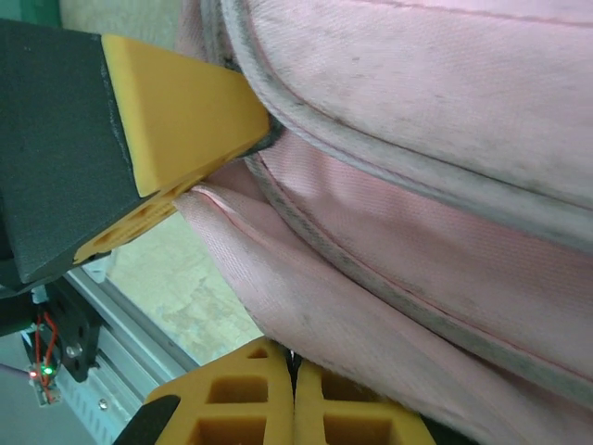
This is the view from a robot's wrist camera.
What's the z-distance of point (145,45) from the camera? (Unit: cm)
7.9 cm
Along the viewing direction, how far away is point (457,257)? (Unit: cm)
8.1 cm
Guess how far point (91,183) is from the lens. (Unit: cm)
7.9 cm
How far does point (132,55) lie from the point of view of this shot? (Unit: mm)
77 mm
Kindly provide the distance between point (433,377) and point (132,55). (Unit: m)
0.086 m
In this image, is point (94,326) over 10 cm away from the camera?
yes
